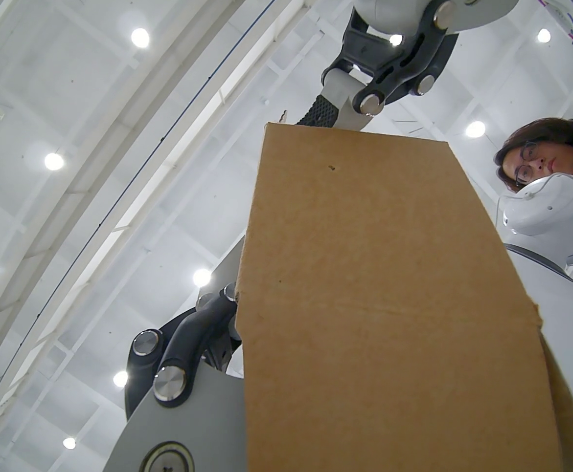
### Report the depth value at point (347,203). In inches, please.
2.9 inches

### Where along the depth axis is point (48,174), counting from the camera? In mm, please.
2897 millimeters

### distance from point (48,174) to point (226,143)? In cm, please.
253.1 centimeters

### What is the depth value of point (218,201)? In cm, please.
377.5 centimeters

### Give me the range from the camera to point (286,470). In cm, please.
4.2 centimeters

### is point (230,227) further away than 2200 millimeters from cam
Yep

